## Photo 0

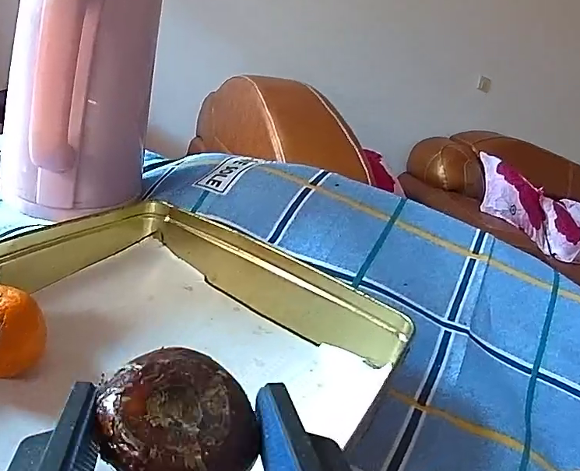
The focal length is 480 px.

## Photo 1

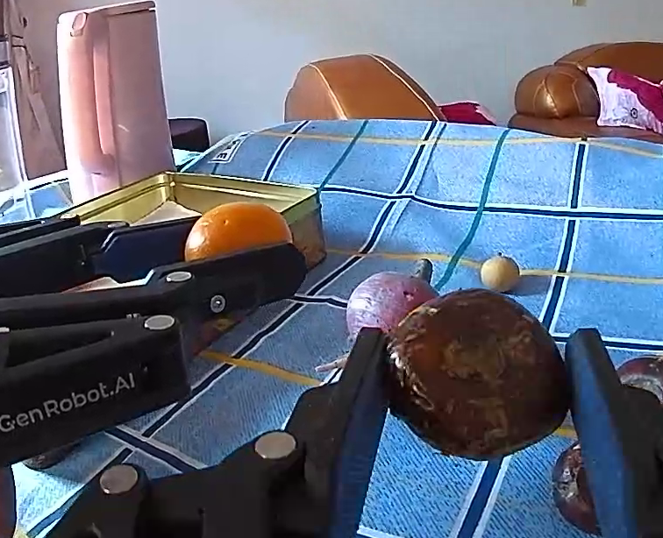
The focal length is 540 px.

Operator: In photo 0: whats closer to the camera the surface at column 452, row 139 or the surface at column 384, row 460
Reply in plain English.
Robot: The surface at column 384, row 460 is closest.
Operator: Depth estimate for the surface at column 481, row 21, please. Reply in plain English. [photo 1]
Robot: The camera is 8.1 feet from the surface at column 481, row 21.
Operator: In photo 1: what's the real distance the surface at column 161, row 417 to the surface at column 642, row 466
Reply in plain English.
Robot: That's roughly 0.8 feet.
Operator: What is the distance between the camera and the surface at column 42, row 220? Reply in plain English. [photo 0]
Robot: Depth: 1.2 feet.
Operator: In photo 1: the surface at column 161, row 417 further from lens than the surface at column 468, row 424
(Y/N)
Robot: Y
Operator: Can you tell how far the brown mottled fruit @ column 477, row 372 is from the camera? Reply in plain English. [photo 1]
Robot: Depth: 0.3 feet.
